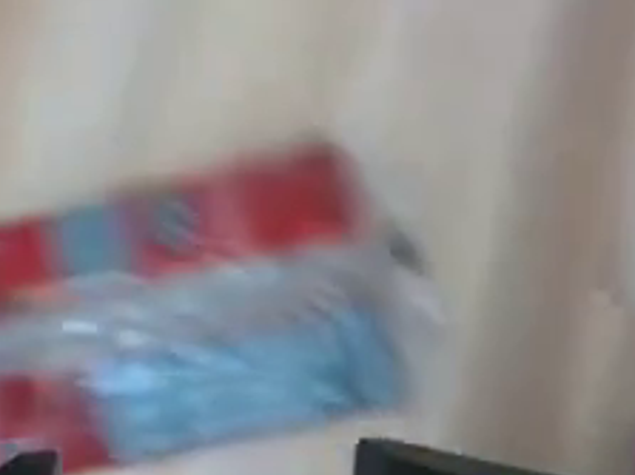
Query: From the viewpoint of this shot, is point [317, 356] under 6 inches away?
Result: nope
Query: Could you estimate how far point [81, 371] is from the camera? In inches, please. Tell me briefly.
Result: Estimated at 12.0 inches.
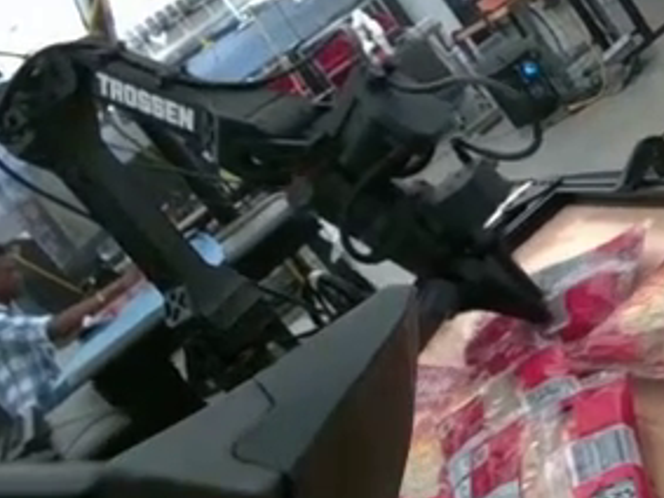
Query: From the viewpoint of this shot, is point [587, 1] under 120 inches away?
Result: nope
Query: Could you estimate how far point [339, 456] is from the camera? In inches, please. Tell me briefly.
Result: Estimated at 2.9 inches.
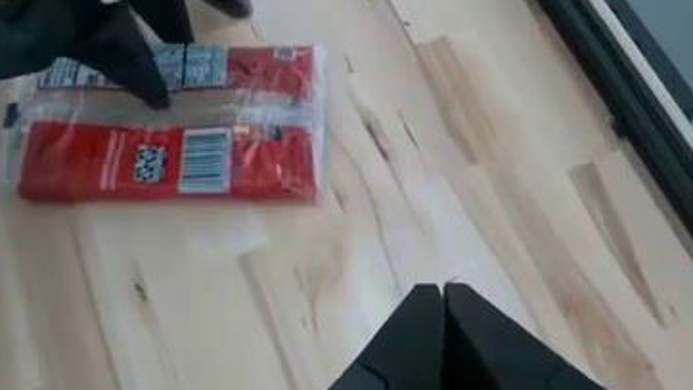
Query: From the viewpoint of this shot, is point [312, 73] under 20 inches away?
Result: yep
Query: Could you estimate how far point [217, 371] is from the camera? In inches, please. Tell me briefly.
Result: Estimated at 12.5 inches.
